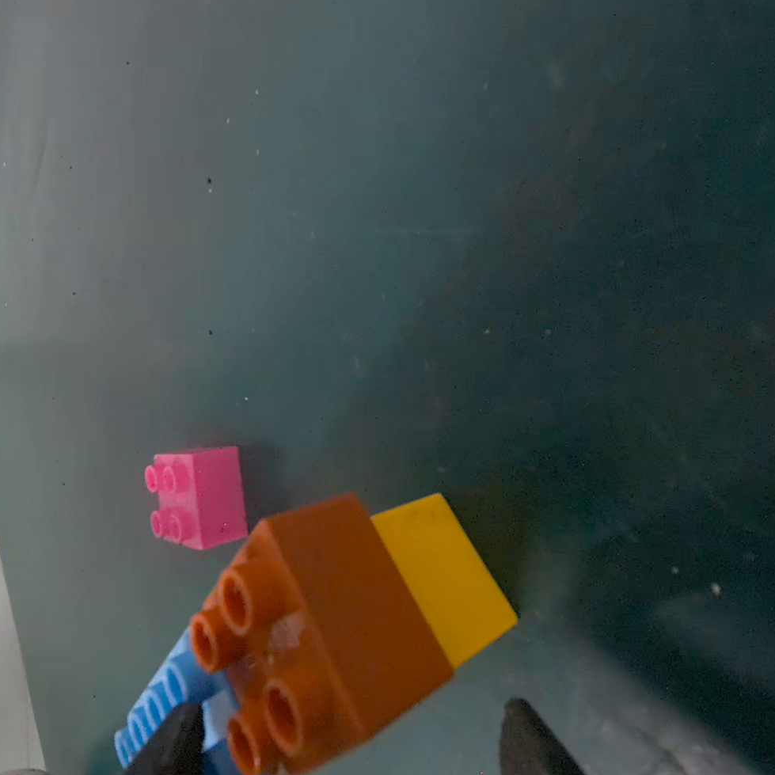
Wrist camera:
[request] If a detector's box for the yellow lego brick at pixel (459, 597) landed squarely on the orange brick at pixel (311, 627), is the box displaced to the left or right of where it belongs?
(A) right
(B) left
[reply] B
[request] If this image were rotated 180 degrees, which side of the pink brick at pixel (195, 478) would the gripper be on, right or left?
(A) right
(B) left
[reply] B
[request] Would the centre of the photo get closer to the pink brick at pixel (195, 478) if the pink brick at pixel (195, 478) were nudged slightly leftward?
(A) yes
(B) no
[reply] B
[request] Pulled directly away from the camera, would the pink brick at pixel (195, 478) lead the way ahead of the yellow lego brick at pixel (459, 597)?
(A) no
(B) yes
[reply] B
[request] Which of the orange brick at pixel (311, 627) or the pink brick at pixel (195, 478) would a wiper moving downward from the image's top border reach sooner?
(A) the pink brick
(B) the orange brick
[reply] A
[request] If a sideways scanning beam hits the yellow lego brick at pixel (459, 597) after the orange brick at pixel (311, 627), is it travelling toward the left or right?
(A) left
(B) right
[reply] B
